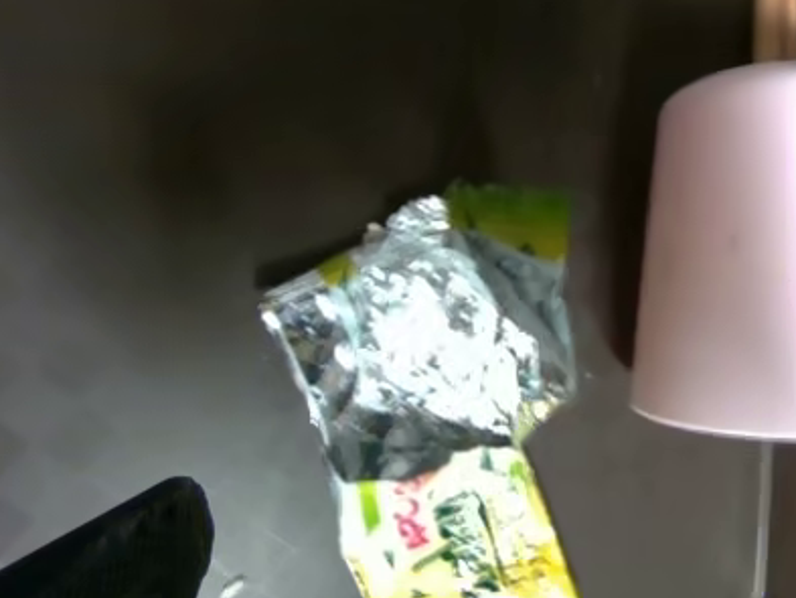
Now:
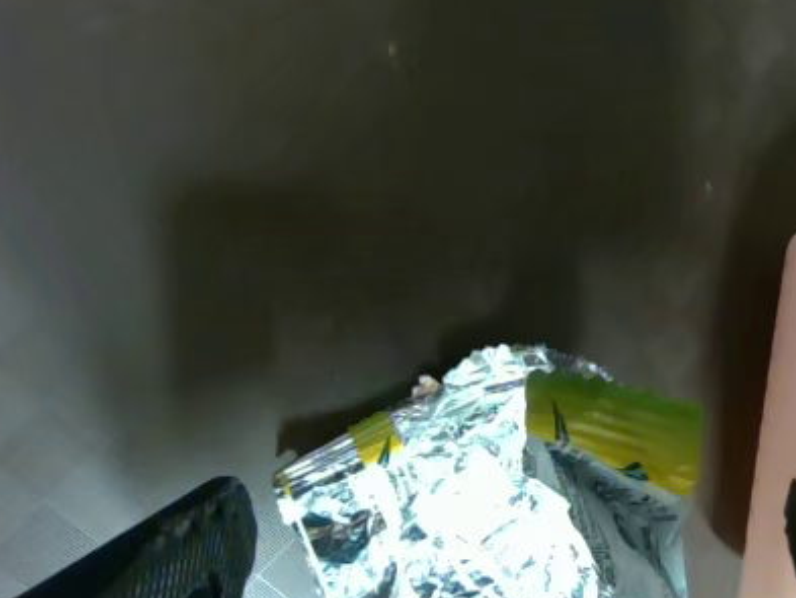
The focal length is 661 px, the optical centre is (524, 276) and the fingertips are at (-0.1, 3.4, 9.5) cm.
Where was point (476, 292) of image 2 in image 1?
[409, 158]
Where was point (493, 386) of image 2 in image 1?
[427, 231]
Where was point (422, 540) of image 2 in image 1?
[376, 347]
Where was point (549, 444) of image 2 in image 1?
[464, 233]
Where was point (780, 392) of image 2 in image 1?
[652, 229]
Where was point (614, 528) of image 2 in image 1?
[514, 295]
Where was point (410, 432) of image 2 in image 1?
[362, 263]
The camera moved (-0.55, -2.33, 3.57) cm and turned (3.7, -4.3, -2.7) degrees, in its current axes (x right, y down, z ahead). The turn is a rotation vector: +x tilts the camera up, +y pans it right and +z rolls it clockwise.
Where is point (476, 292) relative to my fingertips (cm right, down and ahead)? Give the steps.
Same point in image 1: (409, 158)
Lens distortion: small
Without the rotation = (409, 158) rotated by (-3.7, 4.3, 2.7) degrees = (465, 199)
Parallax in y = 199 − 292 = -93 px
Pixels from centre = 199 − 276 = -77 px
Depth = (focal length × move down − pixels from centre × move ahead) ÷ parallax = (661 × (-2.33) − (-77) × 3.57) ÷ (-93) = (-1540.13 − (-274.89)) ÷ (-93) = -1265.24 ÷ (-93) = 13.6 cm
Right of the camera = (x − centre x) × depth ÷ focal length = (476 − 524) × 13.6 ÷ 661 = -1.0 cm
Down from the camera = (y − centre y) × depth ÷ focal length = (292 − 276) × 13.6 ÷ 661 = 0.3 cm
Offset = (right, down, depth) − fingertips = (-1.0, 0.3, 13.6) − (-0.1, 3.4, 9.5) = (-0.9, -3.1, 4.1) cm
Between the fingers? no
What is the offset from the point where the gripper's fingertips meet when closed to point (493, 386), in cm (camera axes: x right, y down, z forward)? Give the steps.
Same point in image 1: (427, 231)
Lens distortion: small
Without the rotation = (427, 231) rotated by (-3.7, 4.3, 2.7) degrees = (479, 271)
Parallax in y = 271 − 386 = -115 px
Pixels from centre = 271 − 276 = -5 px
Depth = (focal length × move down − pixels from centre × move ahead) ÷ parallax = (661 × (-2.33) − (-5) × 3.57) ÷ (-115) = (-1540.13 − (-17.85)) ÷ (-115) = -1522.28 ÷ (-115) = 13.2 cm
Right of the camera = (x − centre x) × depth ÷ focal length = (493 − 524) × 13.2 ÷ 661 = -0.6 cm
Down from the camera = (y − centre y) × depth ÷ focal length = (386 − 276) × 13.2 ÷ 661 = 2.2 cm
Offset = (right, down, depth) − fingertips = (-0.6, 2.2, 13.2) − (-0.1, 3.4, 9.5) = (-0.5, -1.2, 3.7) cm
Between the fingers? no
